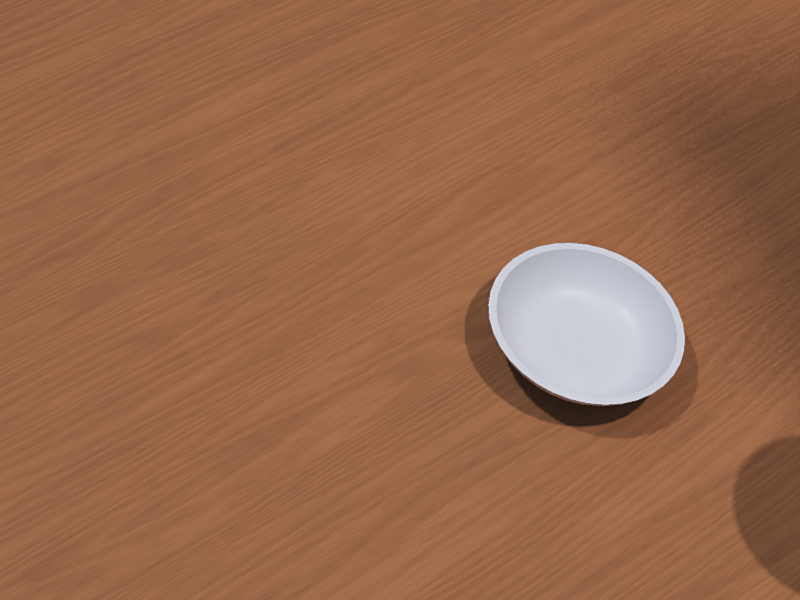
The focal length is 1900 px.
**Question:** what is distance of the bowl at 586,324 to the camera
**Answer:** 29.4 in

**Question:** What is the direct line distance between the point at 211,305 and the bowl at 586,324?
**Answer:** 5.8 in

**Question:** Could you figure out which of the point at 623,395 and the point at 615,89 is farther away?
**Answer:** The point at 615,89

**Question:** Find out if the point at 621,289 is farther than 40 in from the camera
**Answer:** No

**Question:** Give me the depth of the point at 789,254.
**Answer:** 31.4 in

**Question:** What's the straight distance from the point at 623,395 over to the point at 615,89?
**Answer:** 7.0 in

